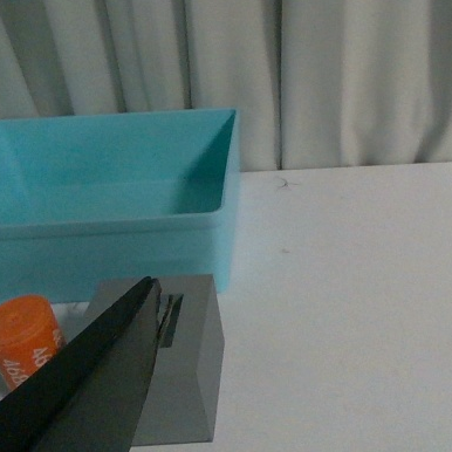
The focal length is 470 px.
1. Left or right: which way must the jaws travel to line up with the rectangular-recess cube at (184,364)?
left
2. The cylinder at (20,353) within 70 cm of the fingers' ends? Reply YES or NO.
YES
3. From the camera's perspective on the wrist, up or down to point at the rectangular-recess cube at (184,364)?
down
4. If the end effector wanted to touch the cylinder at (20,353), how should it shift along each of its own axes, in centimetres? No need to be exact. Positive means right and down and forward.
[-20, 20, 14]
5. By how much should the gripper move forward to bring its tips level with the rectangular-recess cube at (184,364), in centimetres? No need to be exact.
12
